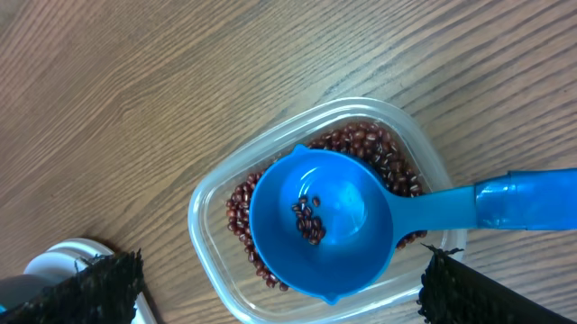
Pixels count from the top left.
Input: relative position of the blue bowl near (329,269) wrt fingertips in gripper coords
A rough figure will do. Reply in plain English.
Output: Getting the fingertips onto the blue bowl requires moving 3 centimeters to the right, 7 centimeters down and 7 centimeters forward.
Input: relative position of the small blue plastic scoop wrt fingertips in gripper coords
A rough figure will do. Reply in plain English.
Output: For the tool tip to get to the small blue plastic scoop, move it 11 centimeters to the right, 0 centimeters up and 4 centimeters forward.
